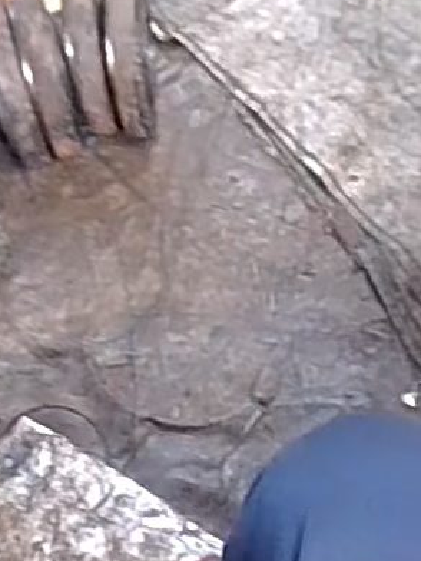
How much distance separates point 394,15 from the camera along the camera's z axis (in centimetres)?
117.7

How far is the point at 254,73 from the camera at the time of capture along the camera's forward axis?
113.1 centimetres

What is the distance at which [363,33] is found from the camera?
1155mm

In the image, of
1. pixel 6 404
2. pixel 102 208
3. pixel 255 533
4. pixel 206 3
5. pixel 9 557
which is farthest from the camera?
pixel 206 3

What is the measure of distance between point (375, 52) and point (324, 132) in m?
0.148

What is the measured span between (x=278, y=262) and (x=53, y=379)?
289mm

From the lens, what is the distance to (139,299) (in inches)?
37.83

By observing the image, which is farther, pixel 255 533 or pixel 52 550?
pixel 52 550

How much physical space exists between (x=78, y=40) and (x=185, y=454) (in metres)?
0.461

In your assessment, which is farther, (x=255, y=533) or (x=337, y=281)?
(x=337, y=281)

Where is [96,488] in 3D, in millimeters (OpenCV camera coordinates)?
(-113, 206, 823)

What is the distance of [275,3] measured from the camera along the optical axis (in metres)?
1.186

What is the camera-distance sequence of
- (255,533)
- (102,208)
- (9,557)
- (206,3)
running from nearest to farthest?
(255,533) → (9,557) → (102,208) → (206,3)

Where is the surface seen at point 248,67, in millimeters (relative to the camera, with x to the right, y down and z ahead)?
(50, -274, 1137)

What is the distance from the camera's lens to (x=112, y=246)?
100.2cm

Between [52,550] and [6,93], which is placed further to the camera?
[6,93]

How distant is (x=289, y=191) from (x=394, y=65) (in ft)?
0.782

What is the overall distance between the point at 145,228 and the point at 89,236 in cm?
6.7

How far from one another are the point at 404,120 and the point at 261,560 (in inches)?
32.14

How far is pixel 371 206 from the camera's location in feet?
3.323

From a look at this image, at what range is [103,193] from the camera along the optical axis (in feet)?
3.411

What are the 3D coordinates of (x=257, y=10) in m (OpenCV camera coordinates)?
(0.063, -0.359, 1.180)

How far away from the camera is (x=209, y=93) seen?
1.121 meters
